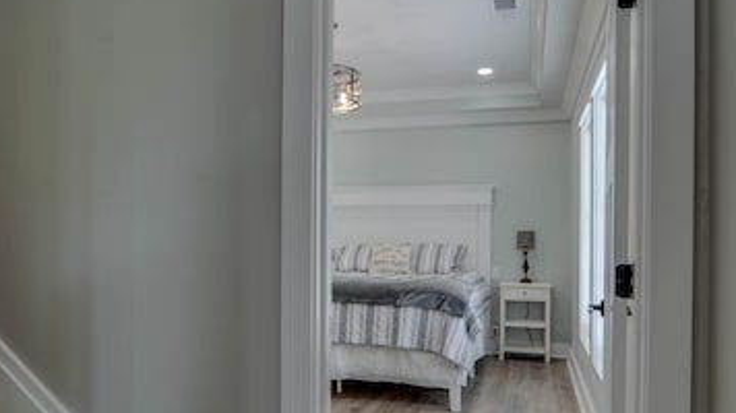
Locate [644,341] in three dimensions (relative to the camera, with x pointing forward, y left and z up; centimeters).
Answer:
(125, -64, -32)

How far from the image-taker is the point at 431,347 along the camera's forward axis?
3.75m

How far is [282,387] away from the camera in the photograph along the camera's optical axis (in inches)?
57.9

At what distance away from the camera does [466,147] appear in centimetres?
589

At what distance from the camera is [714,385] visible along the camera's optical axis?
1.20 metres

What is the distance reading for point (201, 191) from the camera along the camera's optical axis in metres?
1.60

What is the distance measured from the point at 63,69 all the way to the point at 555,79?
3.80 m

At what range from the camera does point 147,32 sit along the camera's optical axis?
169cm

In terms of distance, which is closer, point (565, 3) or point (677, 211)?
point (677, 211)

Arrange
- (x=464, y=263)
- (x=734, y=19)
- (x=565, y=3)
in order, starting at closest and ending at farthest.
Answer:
(x=734, y=19) → (x=565, y=3) → (x=464, y=263)

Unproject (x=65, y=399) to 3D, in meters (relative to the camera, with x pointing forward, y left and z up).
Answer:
(1.70, 0.94, -0.60)

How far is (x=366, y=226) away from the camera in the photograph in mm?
6180

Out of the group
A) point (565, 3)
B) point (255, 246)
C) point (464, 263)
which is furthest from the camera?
point (464, 263)

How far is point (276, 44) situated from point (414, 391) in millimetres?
3294

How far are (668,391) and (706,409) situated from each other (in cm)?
10

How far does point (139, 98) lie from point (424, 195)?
4.46 m

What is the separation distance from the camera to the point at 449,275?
5.20 meters

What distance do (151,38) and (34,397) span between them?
3.82 ft

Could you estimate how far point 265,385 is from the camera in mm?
1506

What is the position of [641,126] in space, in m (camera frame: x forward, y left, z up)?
(1.30, -0.64, 0.18)

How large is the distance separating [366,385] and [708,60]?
12.0ft

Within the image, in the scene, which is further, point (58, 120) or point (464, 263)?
point (464, 263)

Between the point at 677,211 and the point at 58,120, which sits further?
the point at 58,120
